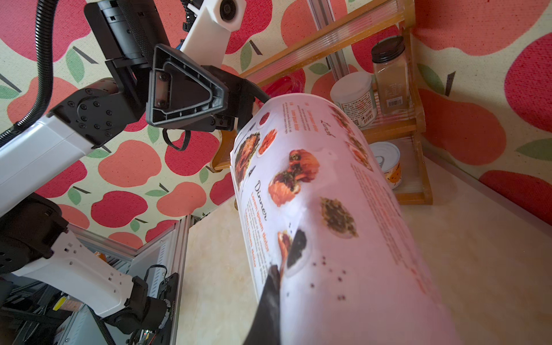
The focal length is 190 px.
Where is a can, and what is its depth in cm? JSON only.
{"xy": [386, 152], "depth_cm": 38.6}
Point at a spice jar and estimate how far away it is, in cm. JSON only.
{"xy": [388, 52], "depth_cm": 27.7}
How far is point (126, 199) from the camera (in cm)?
67.2
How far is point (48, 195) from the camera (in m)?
0.597
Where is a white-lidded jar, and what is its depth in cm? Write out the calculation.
Pixel: (351, 94)
Edge pixels: (341, 77), (376, 113)
Apparent size = √((376 − 341)² + (113 − 77)²) = 50 px
Real size ≈ 8.7 cm
Distance = focal length × real size / apparent size = 190 × 8.7 / 50 = 33.1 cm
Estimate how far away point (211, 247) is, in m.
0.600
